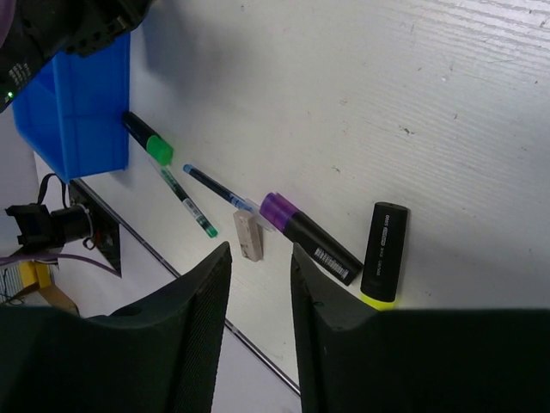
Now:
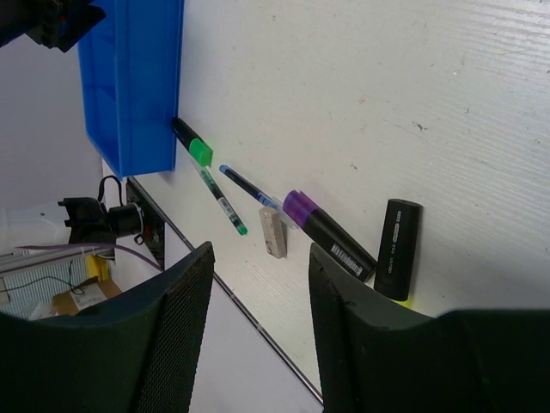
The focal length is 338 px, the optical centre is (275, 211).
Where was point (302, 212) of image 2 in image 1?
[281, 215]
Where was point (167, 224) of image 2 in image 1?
[121, 226]
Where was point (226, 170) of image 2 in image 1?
[191, 170]
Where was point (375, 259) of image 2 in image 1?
[362, 262]
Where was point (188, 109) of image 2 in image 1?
[142, 103]
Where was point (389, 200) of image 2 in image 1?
[376, 204]
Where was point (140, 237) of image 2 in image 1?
[89, 240]
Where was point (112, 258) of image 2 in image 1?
[54, 262]
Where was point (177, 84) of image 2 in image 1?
[127, 75]
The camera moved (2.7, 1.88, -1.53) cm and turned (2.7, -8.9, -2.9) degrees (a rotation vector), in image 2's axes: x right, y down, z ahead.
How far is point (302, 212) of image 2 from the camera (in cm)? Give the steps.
Same point in image 1: (281, 215)
Lens distortion: small
Without the rotation = (281, 215) rotated by (-2.7, 8.9, 2.9) degrees = (334, 233)
Disparity in x = 334 - 302 = 32 px
Pixels from centre = 334 - 275 = 59 px
Depth = (focal length × move right - pixels from centre × move ahead) / disparity = (338 × 2.7 - 59 × (-1.53)) / 32 = (912.6 - (-90.27)) / 32 = 1002.87 / 32 = 31.3 cm
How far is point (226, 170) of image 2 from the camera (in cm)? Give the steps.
Same point in image 1: (191, 170)
Lens distortion: small
Without the rotation = (191, 170) rotated by (-2.7, 8.9, 2.9) degrees = (247, 184)
Disparity in x = 247 - 226 = 21 px
Pixels from centre = 247 - 275 = -28 px
Depth = (focal length × move right - pixels from centre × move ahead) / disparity = (338 × 2.7 - (-28) × (-1.53)) / 21 = (912.6 - 42.84) / 21 = 869.76 / 21 = 41.4 cm
